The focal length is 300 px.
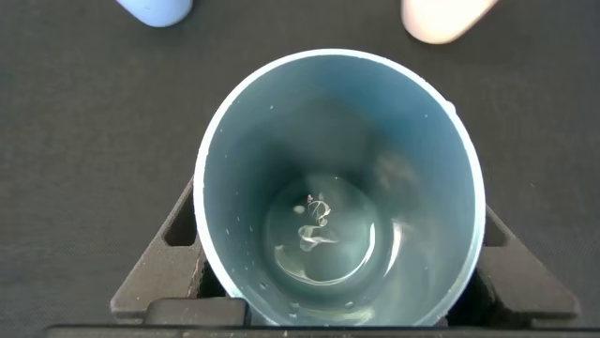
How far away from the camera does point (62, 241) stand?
0.211m

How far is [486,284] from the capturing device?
0.070 meters

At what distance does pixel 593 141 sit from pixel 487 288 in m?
0.218

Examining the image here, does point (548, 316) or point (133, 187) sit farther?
point (133, 187)

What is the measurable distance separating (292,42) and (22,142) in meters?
0.233

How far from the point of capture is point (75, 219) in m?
0.216

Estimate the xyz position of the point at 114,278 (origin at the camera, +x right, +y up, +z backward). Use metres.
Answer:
(-0.119, -0.073, -0.200)

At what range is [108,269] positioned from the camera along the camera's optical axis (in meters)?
0.202

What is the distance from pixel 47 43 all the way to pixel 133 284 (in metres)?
0.312

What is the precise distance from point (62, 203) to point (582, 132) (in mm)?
377

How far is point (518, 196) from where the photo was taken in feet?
0.646

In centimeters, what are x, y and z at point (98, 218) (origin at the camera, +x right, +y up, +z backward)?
(-14.0, -3.6, -21.5)

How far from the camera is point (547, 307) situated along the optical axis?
6.4 centimetres

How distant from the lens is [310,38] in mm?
251

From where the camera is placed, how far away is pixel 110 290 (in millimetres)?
197

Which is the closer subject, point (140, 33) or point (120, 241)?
point (120, 241)

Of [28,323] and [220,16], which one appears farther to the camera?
[220,16]
